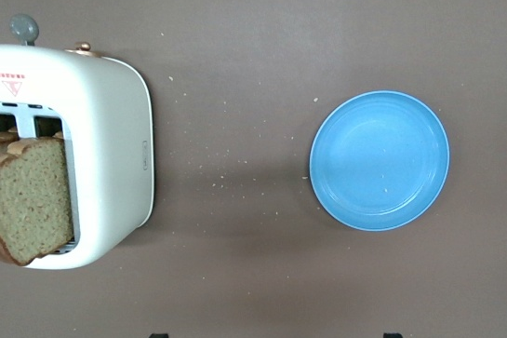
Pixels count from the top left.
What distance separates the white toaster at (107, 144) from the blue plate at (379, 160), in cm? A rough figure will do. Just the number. 35
